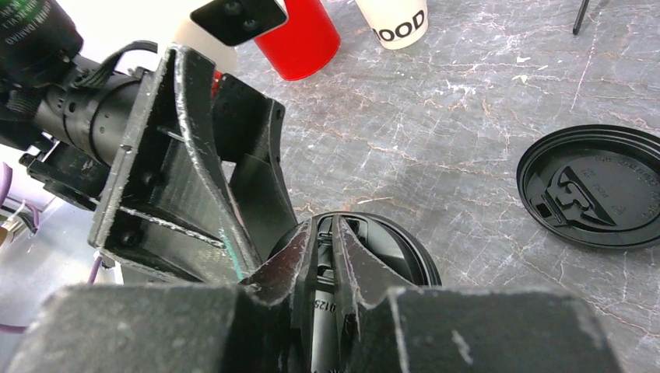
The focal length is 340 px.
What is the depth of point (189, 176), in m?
0.155
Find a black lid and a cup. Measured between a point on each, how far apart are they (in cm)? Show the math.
Black lid: at (588, 176), depth ≈ 22.7 cm
Cup: at (397, 17), depth ≈ 36.9 cm
Offset in the image plane ≈ 20.7 cm
Depth offset = 36.9 − 22.7 = 14.2 cm
Straight-line distance = √(offset in the image plane² + depth offset²) = √(20.7² + 14.2²) = 25.1 cm
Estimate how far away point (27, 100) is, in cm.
19.1
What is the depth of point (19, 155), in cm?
35.0
